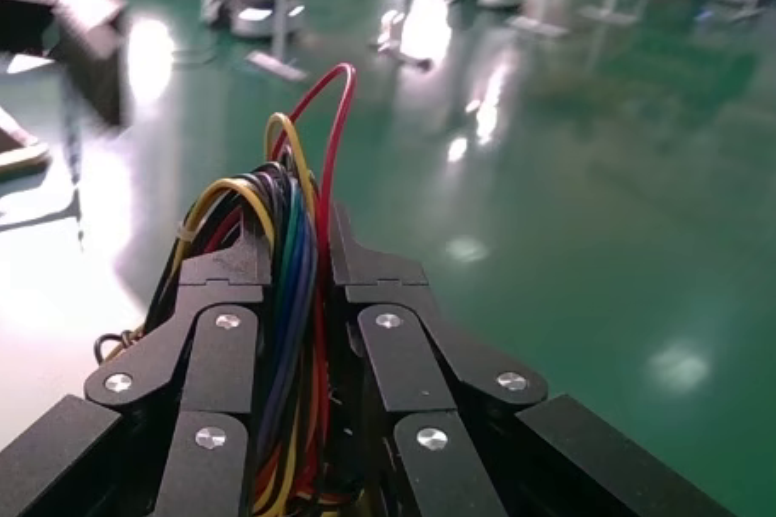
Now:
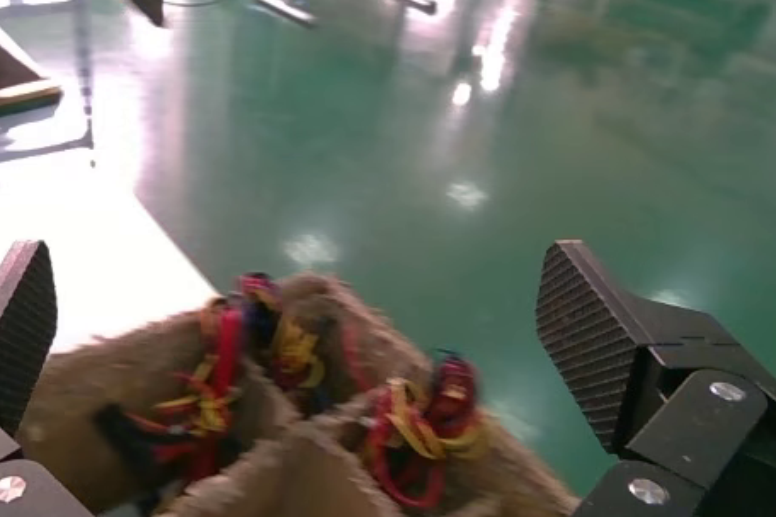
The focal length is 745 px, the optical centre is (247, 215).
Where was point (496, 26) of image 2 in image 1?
[490, 81]
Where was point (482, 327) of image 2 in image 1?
hidden
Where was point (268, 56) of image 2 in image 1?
[261, 117]
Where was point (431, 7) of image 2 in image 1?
[425, 64]
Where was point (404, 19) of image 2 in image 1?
[398, 77]
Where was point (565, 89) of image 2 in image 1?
[566, 144]
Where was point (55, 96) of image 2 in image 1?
[41, 164]
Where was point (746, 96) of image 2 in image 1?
[749, 147]
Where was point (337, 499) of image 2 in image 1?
out of view
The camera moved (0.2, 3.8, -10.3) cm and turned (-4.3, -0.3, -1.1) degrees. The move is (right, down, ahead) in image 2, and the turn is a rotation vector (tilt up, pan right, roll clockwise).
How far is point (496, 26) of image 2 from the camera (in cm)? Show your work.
Same point in image 1: (490, 81)
Lens distortion: small
With the camera's turn undone = (490, 81) rotated by (4.3, 0.3, 1.1) degrees = (501, 27)
Disparity in x = 501 - 496 = 5 px, too small to triangulate
Depth ≈ 391.0 cm
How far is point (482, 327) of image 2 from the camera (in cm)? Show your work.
Same point in image 1: hidden, so can't triangulate
Depth ≈ 193.4 cm
